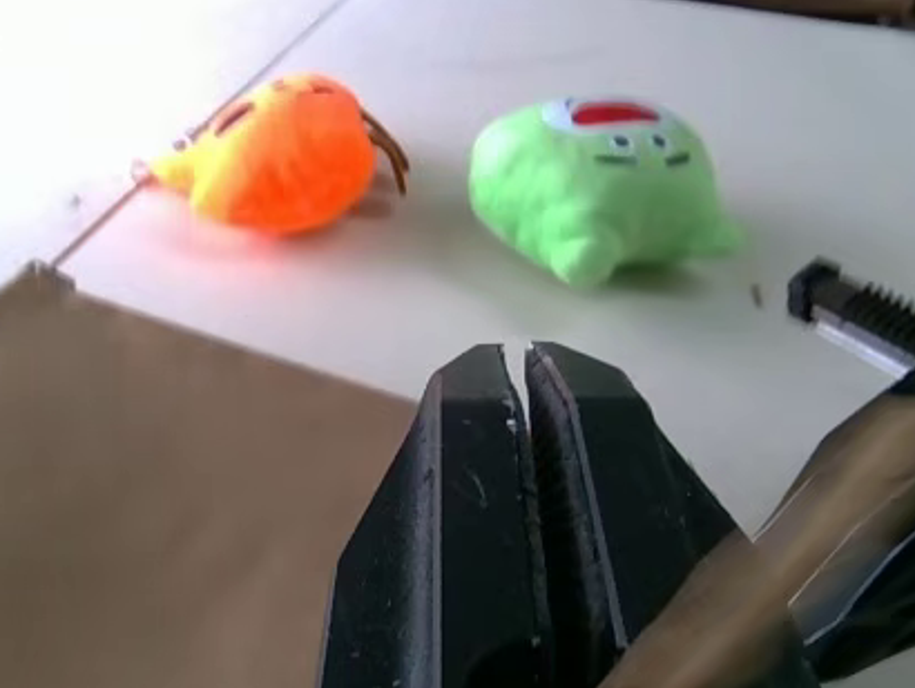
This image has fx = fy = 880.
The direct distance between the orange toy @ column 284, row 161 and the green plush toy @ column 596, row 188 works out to 112 mm.
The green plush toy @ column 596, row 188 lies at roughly 303 mm from the camera.
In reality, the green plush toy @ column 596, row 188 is 88 mm wide.
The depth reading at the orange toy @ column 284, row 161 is 317 mm.
